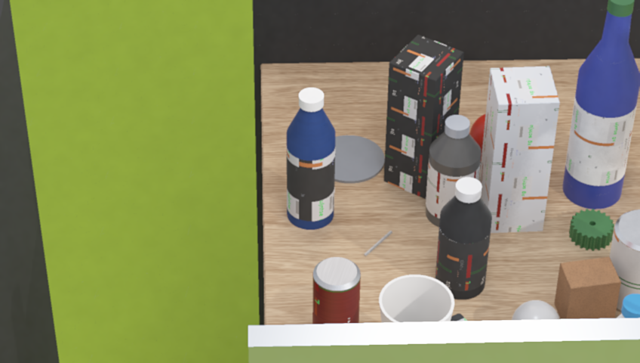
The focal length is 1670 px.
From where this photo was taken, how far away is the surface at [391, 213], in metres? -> It's about 2.12 m away.
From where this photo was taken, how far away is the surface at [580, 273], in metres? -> It's about 1.95 m away.
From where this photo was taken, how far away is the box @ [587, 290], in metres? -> It's about 1.94 m away.
